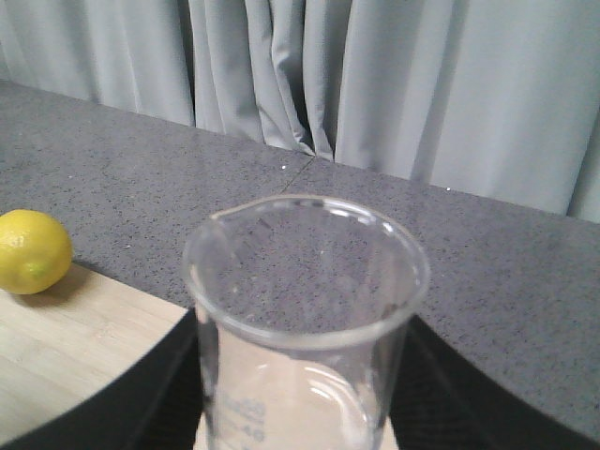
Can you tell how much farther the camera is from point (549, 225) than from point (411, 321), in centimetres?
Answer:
Roughly 41.9 centimetres.
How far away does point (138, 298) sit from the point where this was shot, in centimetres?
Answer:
38.1 centimetres.
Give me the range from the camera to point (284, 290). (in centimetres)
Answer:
About 12.7 centimetres from the camera.
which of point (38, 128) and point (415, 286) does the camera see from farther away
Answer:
Point (38, 128) is deeper.
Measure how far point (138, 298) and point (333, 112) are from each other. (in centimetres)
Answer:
Around 34.0 centimetres, point to point.
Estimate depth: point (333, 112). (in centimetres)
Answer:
Around 59.2 centimetres.
